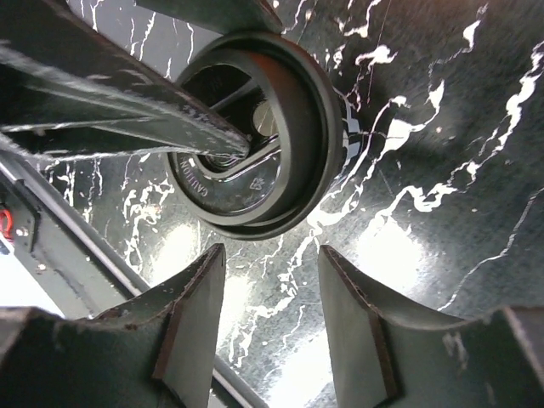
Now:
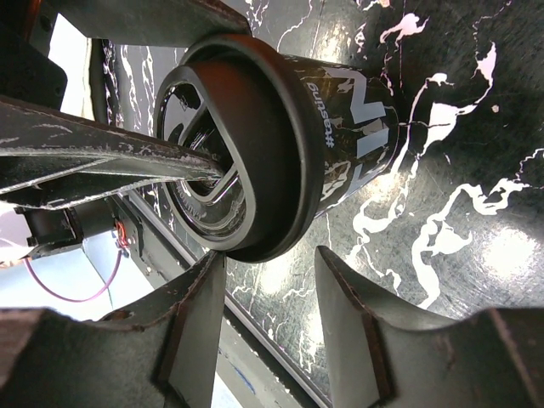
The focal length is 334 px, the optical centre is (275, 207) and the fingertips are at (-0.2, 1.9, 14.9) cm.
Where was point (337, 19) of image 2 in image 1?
[319, 37]
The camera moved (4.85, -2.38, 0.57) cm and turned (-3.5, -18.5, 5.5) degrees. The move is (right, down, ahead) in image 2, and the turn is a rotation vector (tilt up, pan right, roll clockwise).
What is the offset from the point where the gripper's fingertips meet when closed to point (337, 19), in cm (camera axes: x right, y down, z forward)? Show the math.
In image 1: (319, 37)
Lens distortion: small
Without the rotation = (319, 37) rotated by (3.5, 18.5, -5.5) degrees = (421, -17)
Parallax in x = 421 - 337 = 84 px
Pixels from centre = 421 - 275 = 146 px
Depth = (focal length × move right - pixels from centre × move ahead) / parallax = (334 × 4.85 - 146 × 0.57) / 84 = (1619.9 - 83.22) / 84 = 1536.68 / 84 = 18.3 cm
Right of the camera = (x - centre x) × depth / focal length = (337 - 275) × 18.3 / 334 = 3.4 cm
Down from the camera = (y - centre y) × depth / focal length = (19 - 207) × 18.3 / 334 = -10.3 cm
From the fingertips = (right, down, depth) - fingertips = (3.4, -10.3, 18.3) - (-0.2, 1.9, 14.9) = (3.6, -12.2, 3.4) cm
Between the fingers? no
